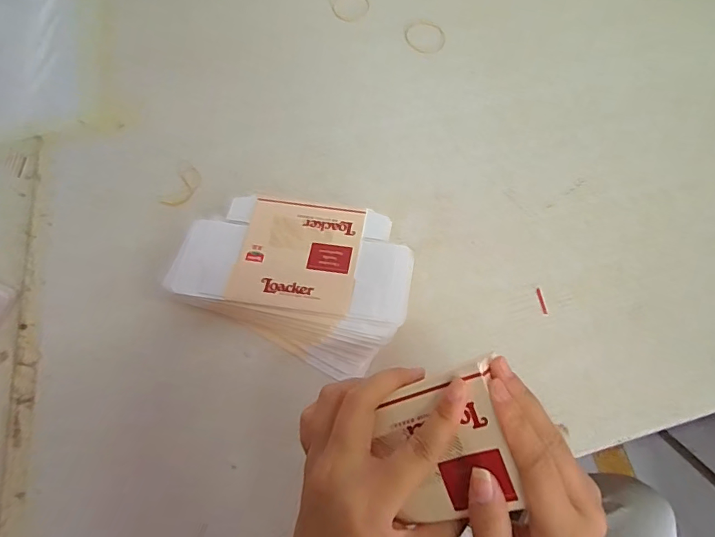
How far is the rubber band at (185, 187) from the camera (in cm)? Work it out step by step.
Edges: (194, 167), (168, 206)
True span: about 4.8 cm
Span in the image = sqrt((194 - 168)^2 + (206 - 167)^2) = 47 px
Focal length: about 440 px
Distance = focal length * true span / span in the image = 440 * 4.8 / 47 = 44.9 cm
